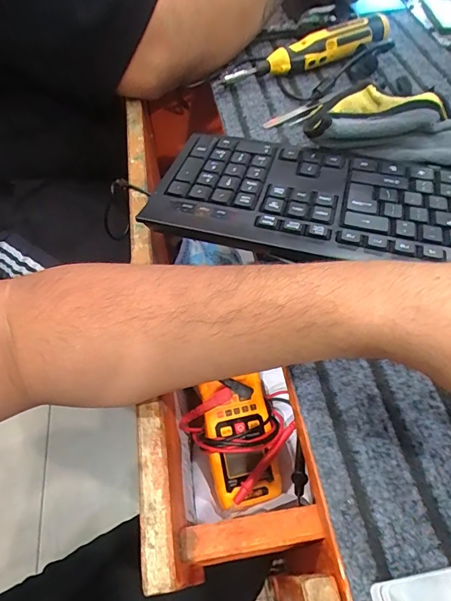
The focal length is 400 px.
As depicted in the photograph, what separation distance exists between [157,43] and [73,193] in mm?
307

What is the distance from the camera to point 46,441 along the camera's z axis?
98.0 centimetres

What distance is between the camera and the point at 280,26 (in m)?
0.51

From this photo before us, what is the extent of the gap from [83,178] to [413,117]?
0.49m

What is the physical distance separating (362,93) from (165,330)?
0.33 m

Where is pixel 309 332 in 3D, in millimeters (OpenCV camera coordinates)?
(38, 15, 181)

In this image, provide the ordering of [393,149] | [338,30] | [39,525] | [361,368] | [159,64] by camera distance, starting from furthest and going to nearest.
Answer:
1. [39,525]
2. [338,30]
3. [159,64]
4. [393,149]
5. [361,368]

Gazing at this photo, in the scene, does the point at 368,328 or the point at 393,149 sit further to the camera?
the point at 393,149

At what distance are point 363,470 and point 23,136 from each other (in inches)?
22.74

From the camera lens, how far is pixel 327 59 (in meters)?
0.46

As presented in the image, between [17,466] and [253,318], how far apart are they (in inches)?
39.93

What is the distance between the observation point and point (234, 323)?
0.19 m

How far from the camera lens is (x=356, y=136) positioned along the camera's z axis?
1.162 feet

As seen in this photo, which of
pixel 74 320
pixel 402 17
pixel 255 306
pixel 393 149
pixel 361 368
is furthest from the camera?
pixel 402 17

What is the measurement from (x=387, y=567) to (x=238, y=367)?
0.13 meters

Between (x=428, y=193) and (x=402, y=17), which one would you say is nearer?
(x=428, y=193)

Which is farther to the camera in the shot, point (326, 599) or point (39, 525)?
point (39, 525)

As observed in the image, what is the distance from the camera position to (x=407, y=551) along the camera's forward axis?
0.672ft

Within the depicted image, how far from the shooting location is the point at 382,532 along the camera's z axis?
0.21 m

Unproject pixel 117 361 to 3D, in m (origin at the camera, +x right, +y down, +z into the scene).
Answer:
(-0.059, 0.033, 0.216)

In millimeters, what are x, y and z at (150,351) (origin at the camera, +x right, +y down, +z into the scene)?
(-40, 27, 211)

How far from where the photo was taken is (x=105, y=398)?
237 mm

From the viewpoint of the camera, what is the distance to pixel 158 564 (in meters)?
0.21
